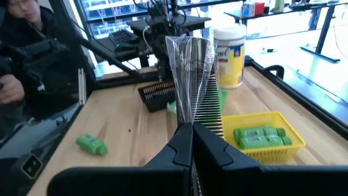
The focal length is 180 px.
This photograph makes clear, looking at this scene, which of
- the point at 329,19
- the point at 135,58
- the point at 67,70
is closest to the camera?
the point at 67,70

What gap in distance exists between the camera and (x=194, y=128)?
0.310 ft

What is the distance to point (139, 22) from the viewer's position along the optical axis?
1.46 meters

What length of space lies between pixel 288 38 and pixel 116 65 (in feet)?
13.29

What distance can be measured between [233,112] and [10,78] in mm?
802

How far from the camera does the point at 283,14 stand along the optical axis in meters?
2.43

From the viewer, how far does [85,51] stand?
746 millimetres

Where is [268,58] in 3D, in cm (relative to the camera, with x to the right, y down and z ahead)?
(174.3, -77.5, 335.2)

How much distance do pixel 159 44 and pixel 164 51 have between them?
0.04 m

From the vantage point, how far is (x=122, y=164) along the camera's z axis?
16.77 inches

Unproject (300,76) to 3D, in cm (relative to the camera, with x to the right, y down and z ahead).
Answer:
(182.7, -32.9, 260.4)

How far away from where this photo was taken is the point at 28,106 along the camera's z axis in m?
0.79

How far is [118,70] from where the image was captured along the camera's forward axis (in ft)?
3.06

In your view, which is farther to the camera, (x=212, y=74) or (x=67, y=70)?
(x=67, y=70)

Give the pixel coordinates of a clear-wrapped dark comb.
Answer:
(198, 76)

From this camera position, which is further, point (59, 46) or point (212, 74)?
point (59, 46)

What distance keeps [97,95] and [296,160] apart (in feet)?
2.42

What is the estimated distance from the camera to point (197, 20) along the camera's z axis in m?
1.23
